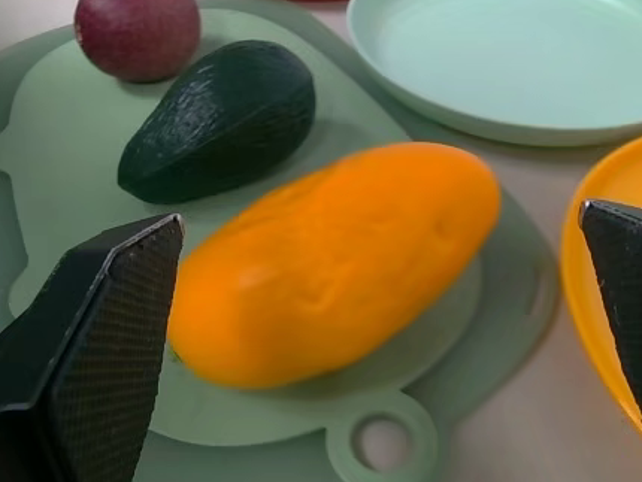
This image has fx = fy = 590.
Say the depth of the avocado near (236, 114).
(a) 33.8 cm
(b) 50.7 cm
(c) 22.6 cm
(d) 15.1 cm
c
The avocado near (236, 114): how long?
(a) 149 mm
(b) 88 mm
b
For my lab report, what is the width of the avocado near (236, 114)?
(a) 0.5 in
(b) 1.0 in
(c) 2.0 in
c
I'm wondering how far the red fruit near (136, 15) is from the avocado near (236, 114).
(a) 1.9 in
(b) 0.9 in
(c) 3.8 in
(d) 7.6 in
c
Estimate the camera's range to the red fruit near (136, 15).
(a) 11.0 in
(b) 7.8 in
a
